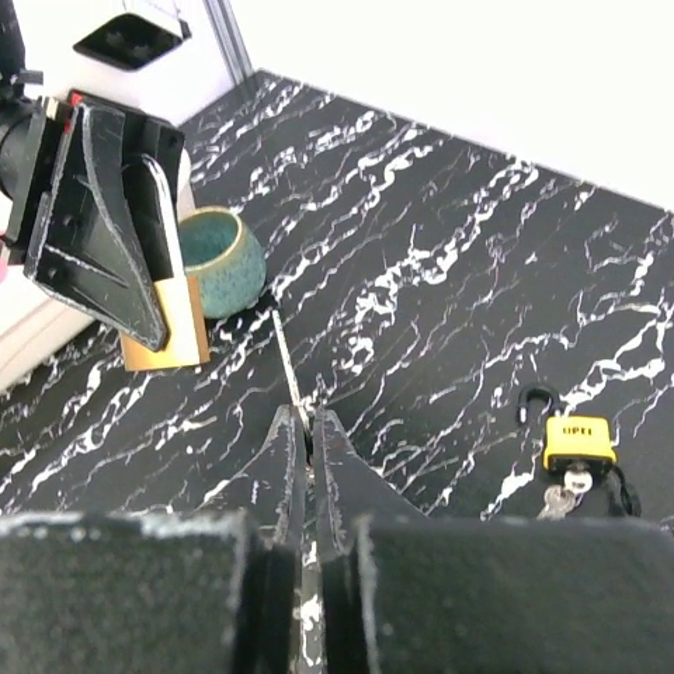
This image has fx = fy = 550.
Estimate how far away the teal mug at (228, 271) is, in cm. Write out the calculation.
Actual span ≈ 11.8 cm
Opposite edges: (203, 208), (244, 308)
Span in the image = √((244 − 203)² + (308 − 208)²) = 108 px
Depth = focal length × actual span / span in the image = 550 × 11.8 / 108 = 60.1 cm
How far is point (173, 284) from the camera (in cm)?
28.0
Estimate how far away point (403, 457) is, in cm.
47.1
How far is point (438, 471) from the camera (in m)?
0.457
